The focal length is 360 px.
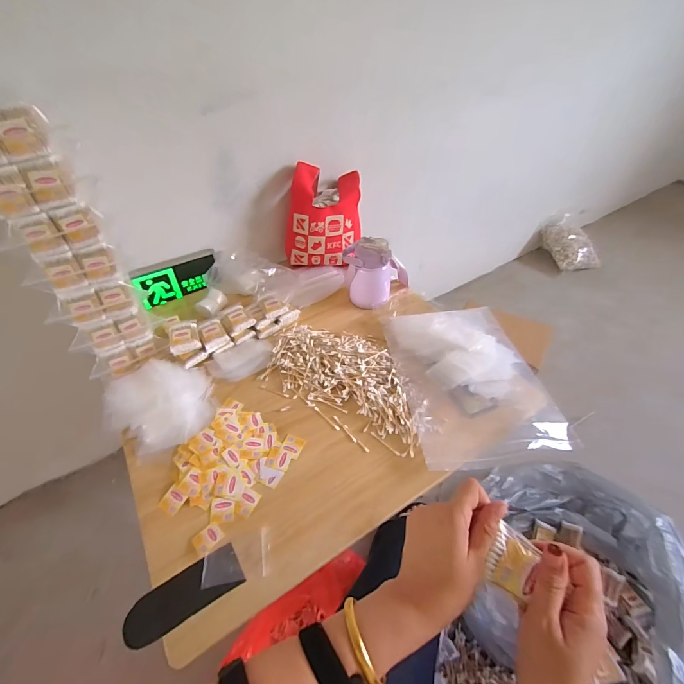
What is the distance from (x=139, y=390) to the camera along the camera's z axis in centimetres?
72.2

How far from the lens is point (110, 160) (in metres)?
0.754

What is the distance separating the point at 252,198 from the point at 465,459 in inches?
31.91

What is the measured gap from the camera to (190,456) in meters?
0.657

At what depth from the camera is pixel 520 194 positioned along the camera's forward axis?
67.66 inches

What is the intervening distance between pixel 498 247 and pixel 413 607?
182.5 centimetres

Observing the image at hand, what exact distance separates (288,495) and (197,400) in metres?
0.268

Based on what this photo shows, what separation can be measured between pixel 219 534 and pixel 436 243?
152.2 centimetres

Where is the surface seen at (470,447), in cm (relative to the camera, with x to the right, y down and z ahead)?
(23.6, 19.3, 66.8)

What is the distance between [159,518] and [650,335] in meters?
1.535

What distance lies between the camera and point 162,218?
35.06 inches

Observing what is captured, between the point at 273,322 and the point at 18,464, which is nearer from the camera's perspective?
the point at 273,322

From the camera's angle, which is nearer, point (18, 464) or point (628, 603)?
point (628, 603)

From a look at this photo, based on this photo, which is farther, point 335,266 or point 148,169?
point 335,266

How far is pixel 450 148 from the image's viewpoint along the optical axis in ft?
5.067

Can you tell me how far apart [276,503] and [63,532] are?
83.9 centimetres

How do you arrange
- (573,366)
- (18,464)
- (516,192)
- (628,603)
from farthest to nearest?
(516,192)
(573,366)
(18,464)
(628,603)

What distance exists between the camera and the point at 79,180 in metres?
0.586

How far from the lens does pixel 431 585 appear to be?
323 mm

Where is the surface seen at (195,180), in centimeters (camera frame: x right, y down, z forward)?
(-36.8, -40.6, 88.8)

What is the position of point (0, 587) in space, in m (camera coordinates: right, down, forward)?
(-0.911, 0.653, 0.963)

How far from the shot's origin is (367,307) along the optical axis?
0.932m

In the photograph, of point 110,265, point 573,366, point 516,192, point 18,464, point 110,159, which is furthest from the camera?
point 516,192
